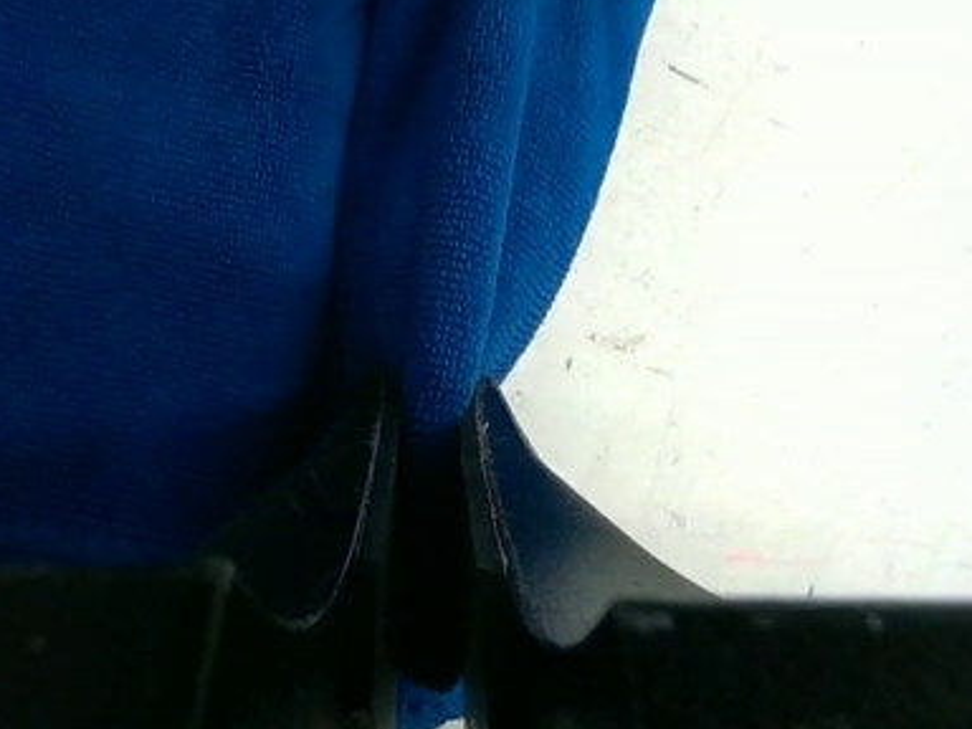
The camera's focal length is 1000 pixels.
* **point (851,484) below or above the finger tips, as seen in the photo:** Below.
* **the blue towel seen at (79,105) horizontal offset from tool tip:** 1.9 inches to the left.
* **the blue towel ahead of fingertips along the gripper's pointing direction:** 1.0 inches.
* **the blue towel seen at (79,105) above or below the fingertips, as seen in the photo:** Above.
